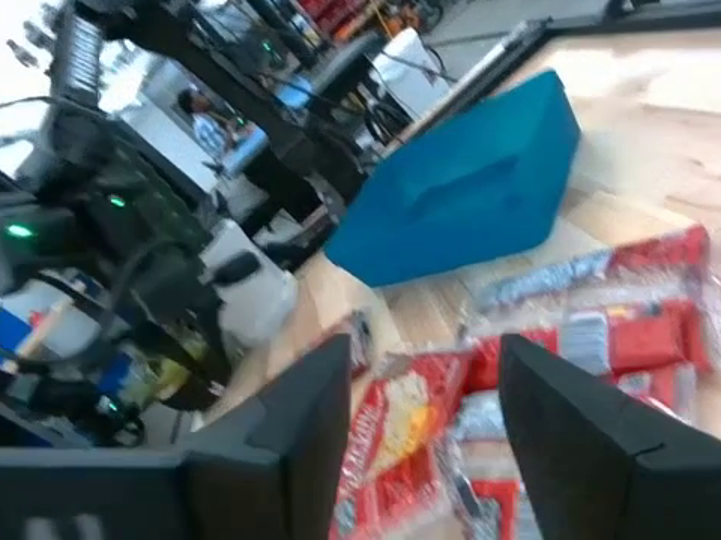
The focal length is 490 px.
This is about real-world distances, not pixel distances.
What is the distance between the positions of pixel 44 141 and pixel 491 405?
0.446m

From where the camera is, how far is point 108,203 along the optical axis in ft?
1.458

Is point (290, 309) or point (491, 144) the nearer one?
point (491, 144)

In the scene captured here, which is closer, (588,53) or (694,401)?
(694,401)

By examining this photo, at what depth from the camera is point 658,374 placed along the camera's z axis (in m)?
0.233

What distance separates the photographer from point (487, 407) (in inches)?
11.36

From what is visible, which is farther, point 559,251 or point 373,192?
point 373,192

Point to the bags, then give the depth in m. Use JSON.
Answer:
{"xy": [421, 377], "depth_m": 0.348}

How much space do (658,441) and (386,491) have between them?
0.267 meters

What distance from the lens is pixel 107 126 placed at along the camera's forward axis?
1.509ft

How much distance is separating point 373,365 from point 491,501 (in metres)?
0.216

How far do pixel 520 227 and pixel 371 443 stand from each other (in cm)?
19.9

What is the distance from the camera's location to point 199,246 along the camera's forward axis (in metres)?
0.648

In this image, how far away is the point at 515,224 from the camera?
0.374 metres

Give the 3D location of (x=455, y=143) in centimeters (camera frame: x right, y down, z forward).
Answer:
(11.2, -14.8, 56.2)

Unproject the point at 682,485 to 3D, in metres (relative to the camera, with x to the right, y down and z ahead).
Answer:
(0.034, 0.023, 0.049)

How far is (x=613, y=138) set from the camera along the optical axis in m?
0.430

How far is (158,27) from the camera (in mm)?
595
